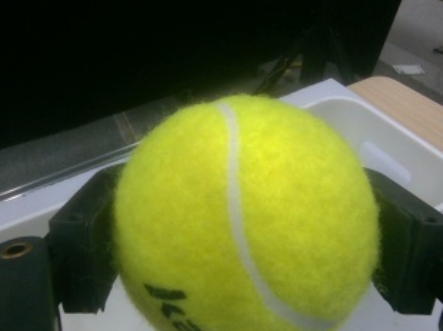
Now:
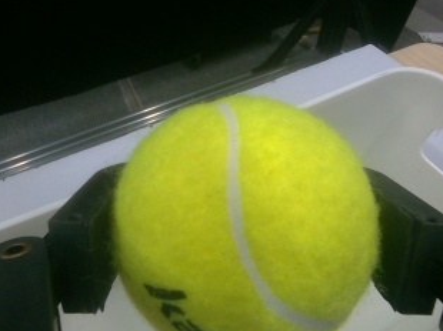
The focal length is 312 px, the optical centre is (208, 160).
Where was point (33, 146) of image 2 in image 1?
[32, 178]
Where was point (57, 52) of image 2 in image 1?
[58, 89]
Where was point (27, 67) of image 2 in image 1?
[29, 104]
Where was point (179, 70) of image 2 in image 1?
[171, 104]
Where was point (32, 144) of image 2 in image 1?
[30, 177]
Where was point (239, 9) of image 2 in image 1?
[226, 47]
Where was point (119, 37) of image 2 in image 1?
[115, 75]
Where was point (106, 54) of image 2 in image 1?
[103, 91]
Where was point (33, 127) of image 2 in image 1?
[32, 160]
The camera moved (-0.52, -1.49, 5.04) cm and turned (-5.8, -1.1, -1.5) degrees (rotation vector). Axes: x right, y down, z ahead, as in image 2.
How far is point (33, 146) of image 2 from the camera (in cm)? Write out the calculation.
Match in image 1: (32, 178)
Lens distortion: small
With the camera's turn undone = (32, 178) rotated by (5.8, 1.1, 1.5) degrees = (40, 142)
Parallax in x = 40 − 33 = 7 px, too small to triangulate
Depth by eye ≈ 113.6 cm
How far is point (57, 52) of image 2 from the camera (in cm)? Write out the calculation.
Match in image 1: (58, 89)
Lens distortion: small
With the camera's turn undone = (58, 89) rotated by (5.8, 1.1, 1.5) degrees = (63, 52)
Parallax in x = 63 − 57 = 6 px, too small to triangulate
Depth by eye ≈ 97.9 cm
